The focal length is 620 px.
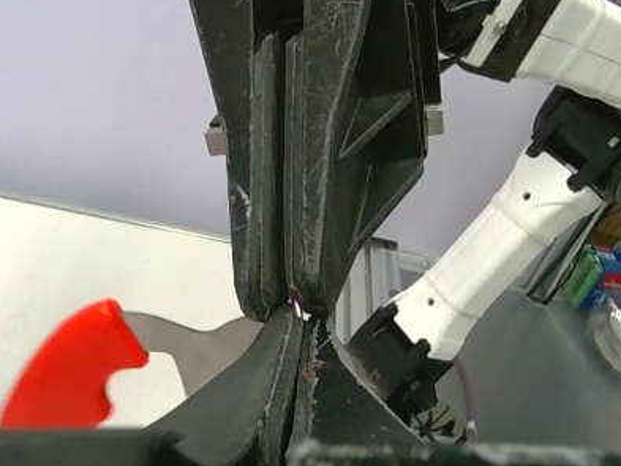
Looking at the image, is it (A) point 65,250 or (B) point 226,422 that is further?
(A) point 65,250

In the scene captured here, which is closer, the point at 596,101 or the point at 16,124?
the point at 596,101

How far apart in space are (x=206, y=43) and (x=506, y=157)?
2.282ft

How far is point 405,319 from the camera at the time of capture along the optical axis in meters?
0.542

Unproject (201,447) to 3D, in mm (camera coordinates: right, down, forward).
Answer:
(-12, 24, 70)

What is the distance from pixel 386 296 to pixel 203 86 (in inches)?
13.64

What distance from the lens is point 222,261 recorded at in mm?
787

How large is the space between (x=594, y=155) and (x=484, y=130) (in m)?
0.317

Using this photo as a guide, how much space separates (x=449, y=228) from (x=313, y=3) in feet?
2.460

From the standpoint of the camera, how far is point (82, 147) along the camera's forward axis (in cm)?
81.1

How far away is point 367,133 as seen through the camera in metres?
0.161

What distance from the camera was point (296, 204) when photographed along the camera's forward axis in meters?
0.140

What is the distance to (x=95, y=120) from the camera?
0.786m

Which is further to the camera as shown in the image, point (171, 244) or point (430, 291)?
point (171, 244)

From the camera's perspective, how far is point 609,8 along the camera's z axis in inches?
13.75

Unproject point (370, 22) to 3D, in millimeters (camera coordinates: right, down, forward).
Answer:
(16, -56, 168)

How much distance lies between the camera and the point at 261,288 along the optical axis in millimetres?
139

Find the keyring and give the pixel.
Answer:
(75, 364)
